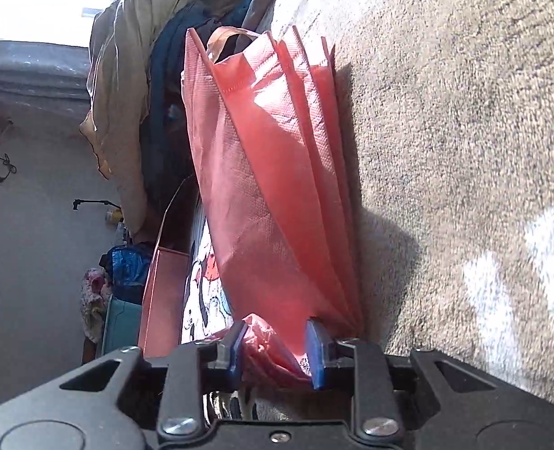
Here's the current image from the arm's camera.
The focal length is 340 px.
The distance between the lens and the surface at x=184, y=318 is 20 inches.
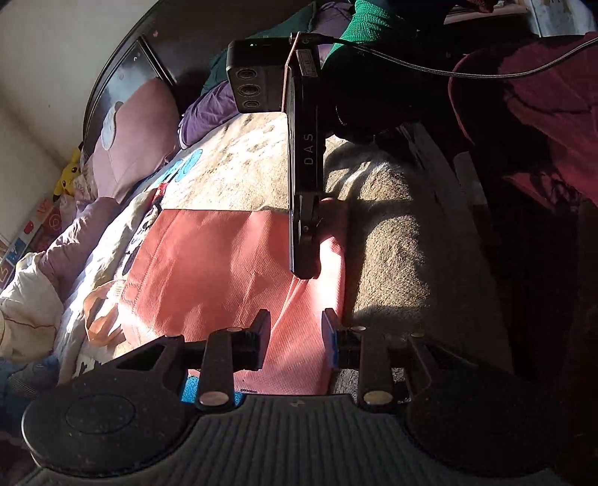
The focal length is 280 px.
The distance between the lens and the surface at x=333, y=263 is 8 inches.
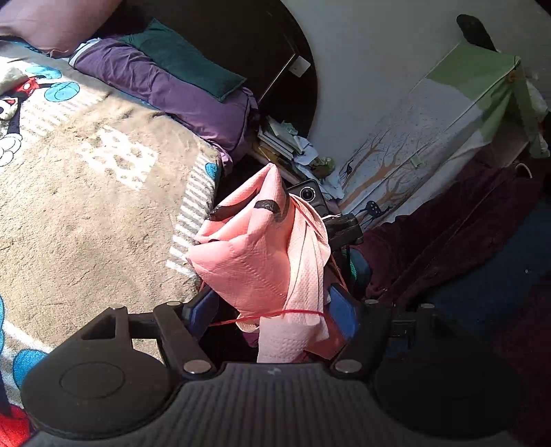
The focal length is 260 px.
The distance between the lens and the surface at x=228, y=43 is 31 inches.
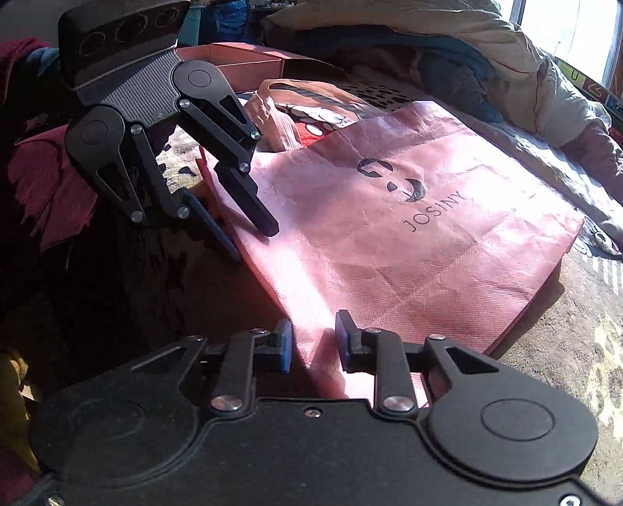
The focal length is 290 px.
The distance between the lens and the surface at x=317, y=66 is 21 inches.
